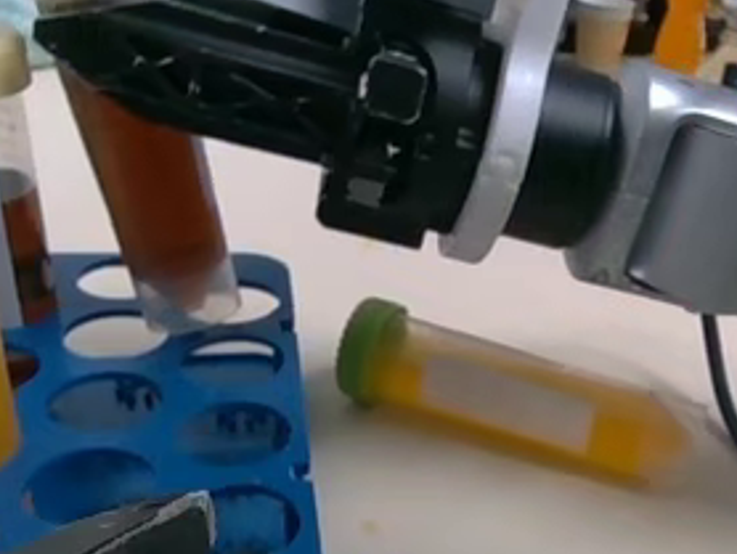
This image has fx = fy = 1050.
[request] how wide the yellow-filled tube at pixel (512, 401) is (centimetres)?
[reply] 3 centimetres
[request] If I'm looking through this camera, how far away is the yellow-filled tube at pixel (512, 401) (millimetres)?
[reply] 325 millimetres
